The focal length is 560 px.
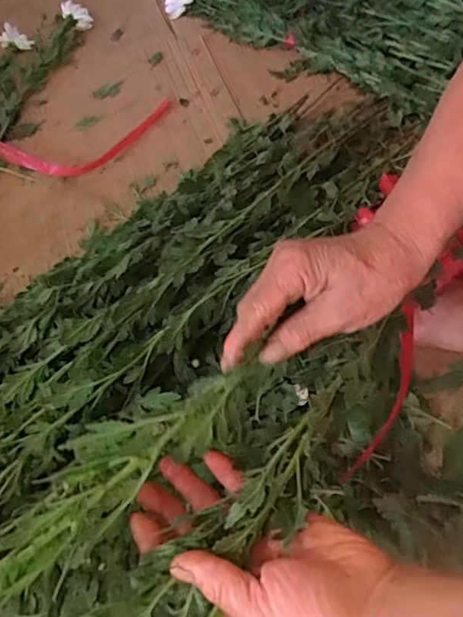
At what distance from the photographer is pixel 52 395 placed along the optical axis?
1.630 feet

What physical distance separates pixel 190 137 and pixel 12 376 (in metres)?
0.421

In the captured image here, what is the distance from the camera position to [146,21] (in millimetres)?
962

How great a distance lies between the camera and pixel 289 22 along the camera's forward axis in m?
0.858

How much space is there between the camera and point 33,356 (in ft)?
1.717

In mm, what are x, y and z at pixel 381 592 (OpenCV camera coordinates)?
(78, 148, 311)

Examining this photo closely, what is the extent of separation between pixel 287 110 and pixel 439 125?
0.431m

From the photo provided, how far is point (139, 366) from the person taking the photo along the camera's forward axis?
1.673ft

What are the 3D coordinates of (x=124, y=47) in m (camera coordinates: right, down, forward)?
(-0.180, -0.442, 0.898)

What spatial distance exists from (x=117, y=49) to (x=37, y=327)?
578mm

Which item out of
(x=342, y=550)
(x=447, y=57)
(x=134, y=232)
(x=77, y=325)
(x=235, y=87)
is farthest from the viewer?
(x=235, y=87)

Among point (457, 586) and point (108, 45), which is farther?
point (108, 45)

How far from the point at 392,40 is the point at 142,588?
77.0cm

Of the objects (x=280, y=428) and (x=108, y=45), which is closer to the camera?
(x=280, y=428)

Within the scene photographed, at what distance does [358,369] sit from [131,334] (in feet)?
0.723

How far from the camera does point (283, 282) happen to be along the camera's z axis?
0.380m

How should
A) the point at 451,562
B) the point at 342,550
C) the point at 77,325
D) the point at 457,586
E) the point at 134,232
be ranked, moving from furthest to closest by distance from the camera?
the point at 134,232 > the point at 77,325 > the point at 451,562 > the point at 342,550 > the point at 457,586

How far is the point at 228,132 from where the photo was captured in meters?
0.777

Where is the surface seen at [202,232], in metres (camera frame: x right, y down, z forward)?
(-0.032, -0.083, 0.600)

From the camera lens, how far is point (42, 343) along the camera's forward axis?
0.531m

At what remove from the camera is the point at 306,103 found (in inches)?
31.03

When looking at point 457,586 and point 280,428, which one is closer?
point 457,586

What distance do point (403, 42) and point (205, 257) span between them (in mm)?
469
